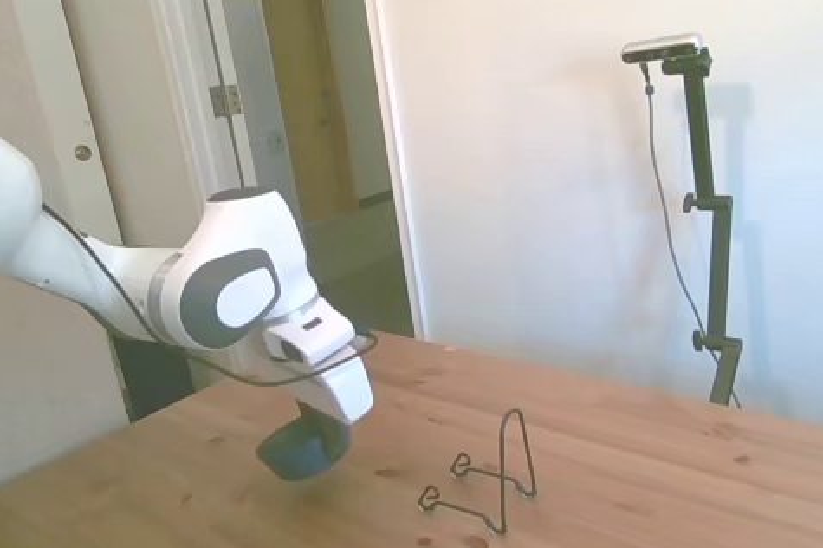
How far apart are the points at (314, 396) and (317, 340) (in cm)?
9.2
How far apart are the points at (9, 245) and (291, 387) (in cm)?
37.2
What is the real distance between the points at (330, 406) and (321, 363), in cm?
6.3
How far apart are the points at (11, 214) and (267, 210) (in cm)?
24.4
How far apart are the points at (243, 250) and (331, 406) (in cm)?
19.8
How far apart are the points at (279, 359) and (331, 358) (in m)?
0.08
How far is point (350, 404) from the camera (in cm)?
70.8
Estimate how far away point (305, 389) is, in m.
0.76
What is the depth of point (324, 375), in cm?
69.3
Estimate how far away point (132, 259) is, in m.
0.68
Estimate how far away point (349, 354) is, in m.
0.71
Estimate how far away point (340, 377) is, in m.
0.70
